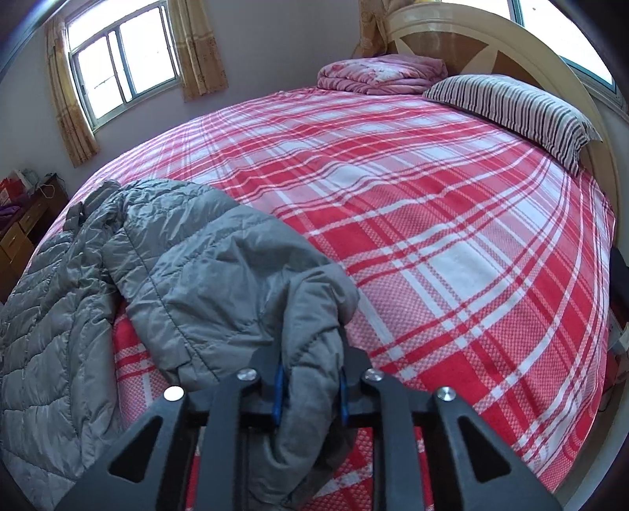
Compute the norm of the vector from the folded pink blanket at (377, 75) to the point at (263, 145). (Unit: cm)
Answer:
69.5 centimeters
What's the length of the vector from the point at (227, 169) to the point at (323, 62)? (Unit: cm)
Answer:
221.1 centimeters
Please compare the folded pink blanket at (377, 75) and the point at (212, 100) and say which is nearer to the camera.
Answer:
The folded pink blanket at (377, 75)
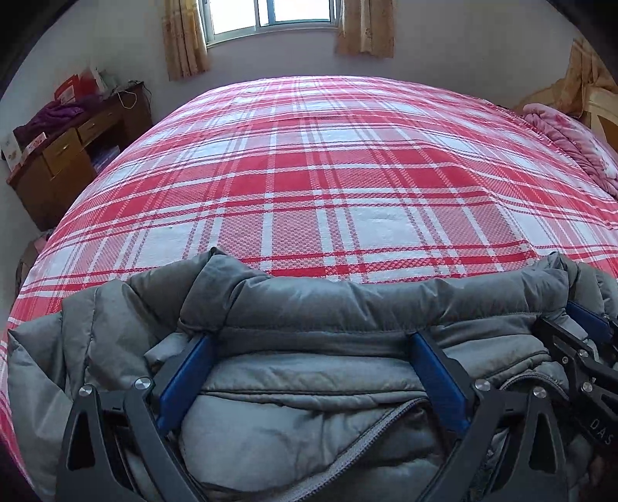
Compute the norm of the vector from the point at (294, 62) to the point at (358, 409). (Unit: cm)
Answer:
186.6 centimeters
What's the length of the vector from the point at (257, 124) to the grey quilted puffer jacket at (309, 370)? (Unit: cm)
Answer:
34.5 centimeters
Please compare the grey quilted puffer jacket at (309, 370) and the point at (266, 130) and say which is nearer to the camera.
Answer:
The grey quilted puffer jacket at (309, 370)
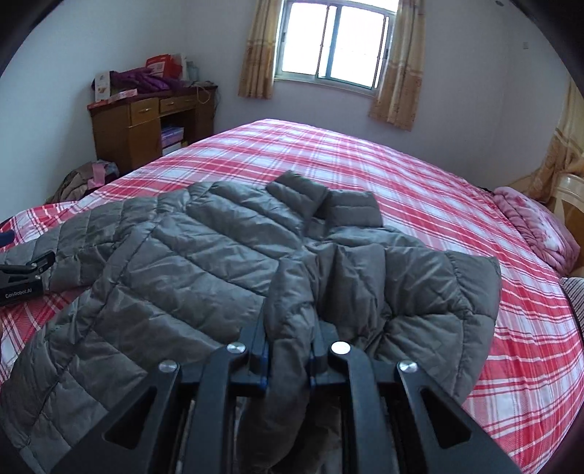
Compute the norm of the vector from the grey quilted puffer jacket at (204, 255) to the red plaid bed at (420, 190). (Unit: cm)
Answer:
68.9 centimeters
What's the length of the vector from the point at (396, 220) to the point at (352, 356)? (Unit: cm)
Answer:
41.4 centimeters
Please compare the red plaid bed at (420, 190) and the grey quilted puffer jacket at (204, 255) and say which is nearer to the camera.
Answer:
The grey quilted puffer jacket
